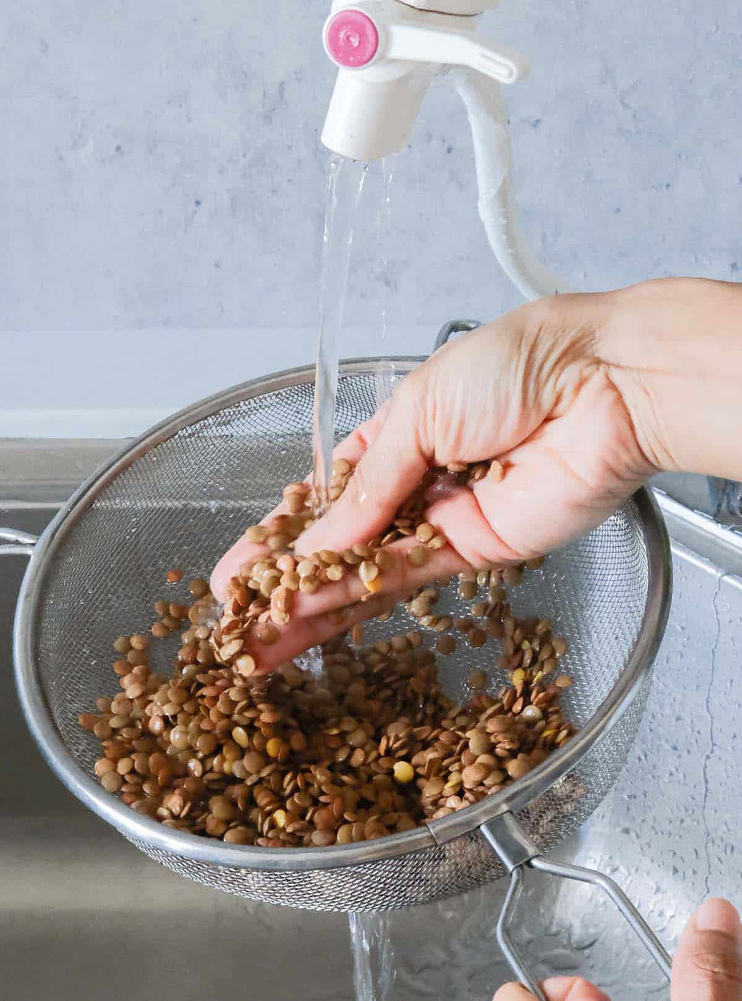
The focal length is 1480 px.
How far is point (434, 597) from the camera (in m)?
0.578
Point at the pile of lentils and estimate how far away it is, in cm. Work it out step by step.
Location: (336, 712)
Opposite edges: (99, 739), (564, 652)
Span in pixels = sqrt((564 - 99)^2 + (739 - 652)^2) = 473 px
Real span ≈ 16.7 cm
Distance from the camera = focal length * real span / span in pixels = 1480 * 16.7 / 473 = 52.3 cm
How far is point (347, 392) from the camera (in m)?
0.602
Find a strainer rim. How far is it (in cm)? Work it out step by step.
Location: (344, 851)
Opposite edges: (13, 646), (634, 691)
Span in pixels = sqrt((634 - 13)^2 + (691 - 646)^2) = 623 px
Real span ≈ 20.1 cm
Distance from the camera = focal length * real span / span in pixels = 1480 * 20.1 / 623 = 47.7 cm
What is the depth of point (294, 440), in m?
0.608
